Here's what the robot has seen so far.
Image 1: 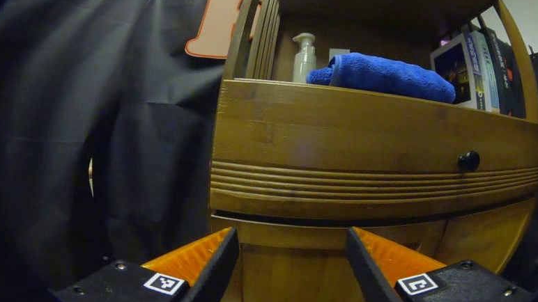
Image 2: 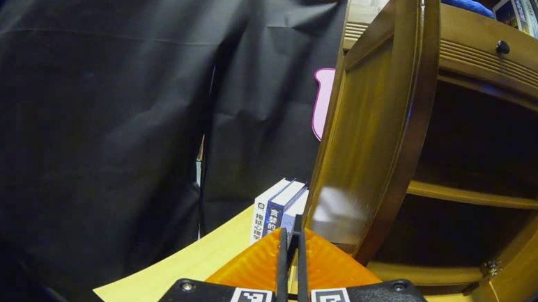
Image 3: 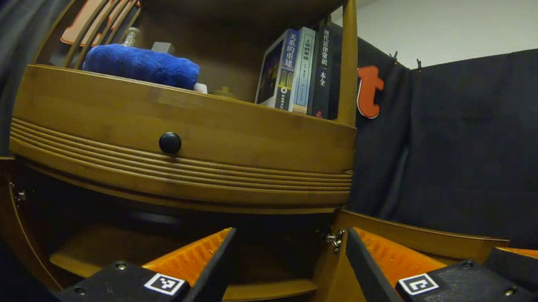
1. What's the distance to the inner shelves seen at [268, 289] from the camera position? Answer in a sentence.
The camera is 14.0 inches from the inner shelves seen at [268, 289].
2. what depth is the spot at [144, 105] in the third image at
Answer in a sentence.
The spot at [144, 105] in the third image sits about 8.8 inches away.
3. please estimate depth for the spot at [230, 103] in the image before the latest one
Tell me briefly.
Roughly 25.9 inches.
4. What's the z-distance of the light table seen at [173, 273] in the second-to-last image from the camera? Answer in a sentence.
I'd estimate 16.7 inches.
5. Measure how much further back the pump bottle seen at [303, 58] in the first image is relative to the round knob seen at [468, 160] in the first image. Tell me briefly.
9.6 inches.
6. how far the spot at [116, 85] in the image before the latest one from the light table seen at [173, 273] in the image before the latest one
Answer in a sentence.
It comes to 19.7 inches.
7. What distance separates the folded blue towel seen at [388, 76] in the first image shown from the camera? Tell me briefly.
Maybe 8.2 inches.
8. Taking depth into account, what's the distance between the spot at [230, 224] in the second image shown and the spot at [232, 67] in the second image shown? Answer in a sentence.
The distance is about 22.2 inches.
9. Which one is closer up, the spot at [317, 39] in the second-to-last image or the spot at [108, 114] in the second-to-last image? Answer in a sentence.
The spot at [108, 114] in the second-to-last image is nearer.
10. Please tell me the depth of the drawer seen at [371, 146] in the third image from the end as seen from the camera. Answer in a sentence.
I'd estimate 7.4 inches.
